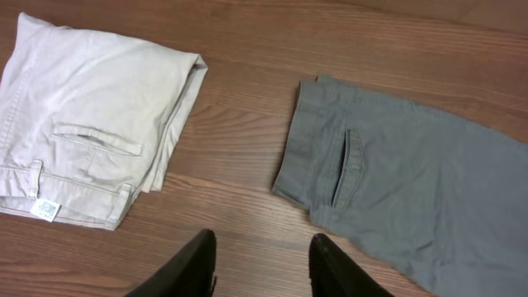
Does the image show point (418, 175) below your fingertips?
no
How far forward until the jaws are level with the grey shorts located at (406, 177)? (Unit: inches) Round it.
11
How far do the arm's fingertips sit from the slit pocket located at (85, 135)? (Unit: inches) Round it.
16
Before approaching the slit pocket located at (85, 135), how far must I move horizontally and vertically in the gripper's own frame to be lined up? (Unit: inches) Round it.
10 to the left; 3 down
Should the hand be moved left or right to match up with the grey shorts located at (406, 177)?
right
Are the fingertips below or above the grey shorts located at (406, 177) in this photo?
below
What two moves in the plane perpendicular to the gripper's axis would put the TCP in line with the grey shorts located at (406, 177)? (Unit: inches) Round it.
8 to the right; 6 down
